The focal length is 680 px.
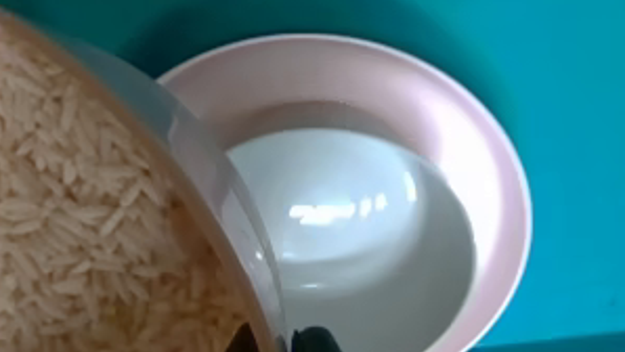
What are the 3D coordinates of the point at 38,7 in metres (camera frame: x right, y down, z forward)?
(-0.108, -0.066, 0.258)

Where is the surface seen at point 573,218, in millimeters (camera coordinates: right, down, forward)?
(116, 19, 310)

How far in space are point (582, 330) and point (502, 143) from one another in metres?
0.125

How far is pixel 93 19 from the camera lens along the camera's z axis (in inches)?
10.35

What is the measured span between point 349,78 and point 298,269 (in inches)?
3.79

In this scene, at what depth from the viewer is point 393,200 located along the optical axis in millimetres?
299

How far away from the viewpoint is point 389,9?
10.30 inches

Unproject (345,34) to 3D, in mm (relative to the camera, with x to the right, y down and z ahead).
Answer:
(13, -56, 266)

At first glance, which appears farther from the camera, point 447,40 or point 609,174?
point 609,174

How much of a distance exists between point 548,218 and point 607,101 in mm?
59

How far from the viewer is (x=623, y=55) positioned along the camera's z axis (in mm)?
271

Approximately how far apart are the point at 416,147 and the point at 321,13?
0.226 feet

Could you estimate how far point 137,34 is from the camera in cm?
26.5

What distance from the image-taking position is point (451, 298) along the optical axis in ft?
0.934

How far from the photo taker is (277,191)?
29.7 centimetres

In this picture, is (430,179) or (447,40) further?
(430,179)

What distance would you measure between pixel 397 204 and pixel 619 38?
111 millimetres

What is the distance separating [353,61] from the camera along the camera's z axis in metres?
0.262

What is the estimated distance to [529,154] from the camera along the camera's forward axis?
294 millimetres
